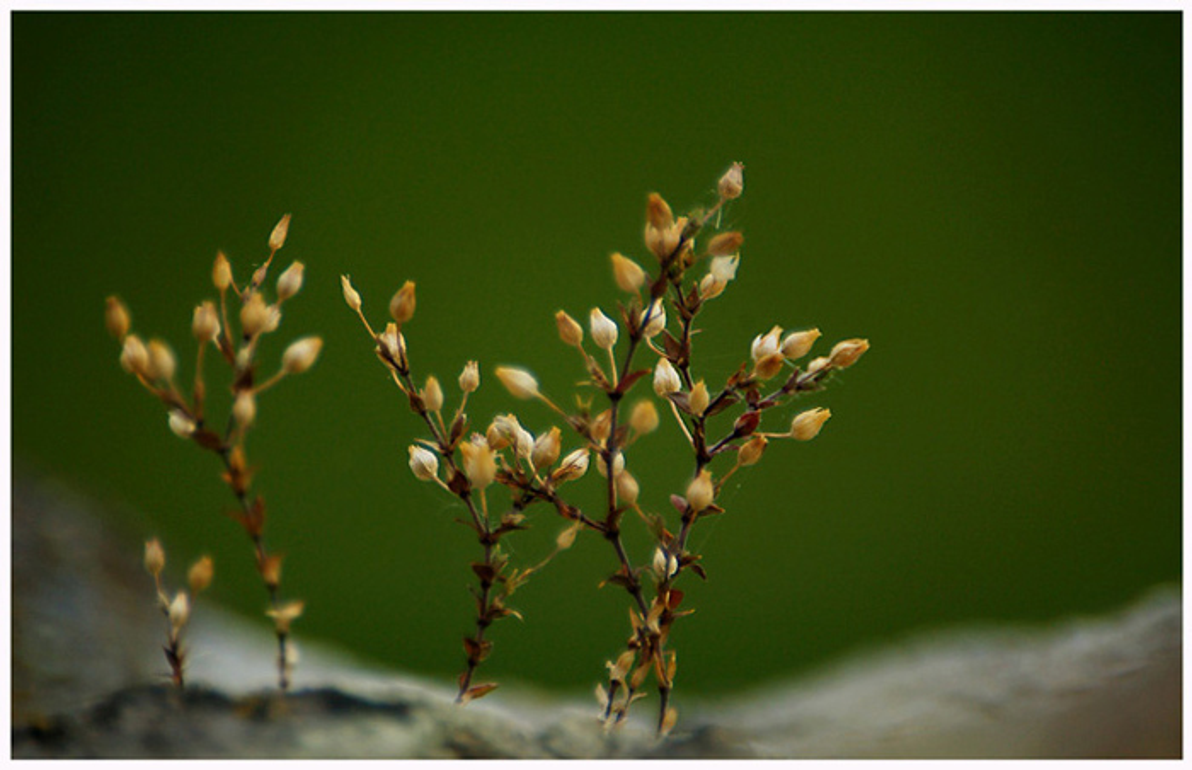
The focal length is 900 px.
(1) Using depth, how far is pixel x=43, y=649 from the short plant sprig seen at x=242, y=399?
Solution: 10.2 centimetres or so.
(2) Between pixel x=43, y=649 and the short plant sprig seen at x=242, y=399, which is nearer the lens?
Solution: The short plant sprig seen at x=242, y=399 is nearer the lens.
